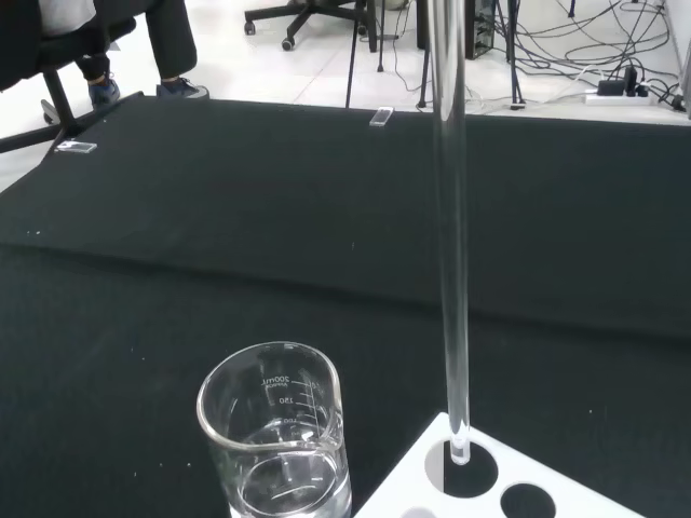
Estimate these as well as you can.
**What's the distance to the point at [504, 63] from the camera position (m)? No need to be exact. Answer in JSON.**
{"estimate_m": 2.76}

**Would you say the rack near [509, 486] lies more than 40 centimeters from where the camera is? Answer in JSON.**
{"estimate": false}

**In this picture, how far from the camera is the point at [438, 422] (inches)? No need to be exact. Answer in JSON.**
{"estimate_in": 12}

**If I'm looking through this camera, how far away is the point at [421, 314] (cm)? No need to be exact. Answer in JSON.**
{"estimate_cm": 49}

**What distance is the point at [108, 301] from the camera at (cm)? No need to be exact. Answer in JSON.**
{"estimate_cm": 53}

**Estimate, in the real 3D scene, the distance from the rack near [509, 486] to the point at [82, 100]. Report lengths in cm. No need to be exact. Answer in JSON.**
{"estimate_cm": 268}

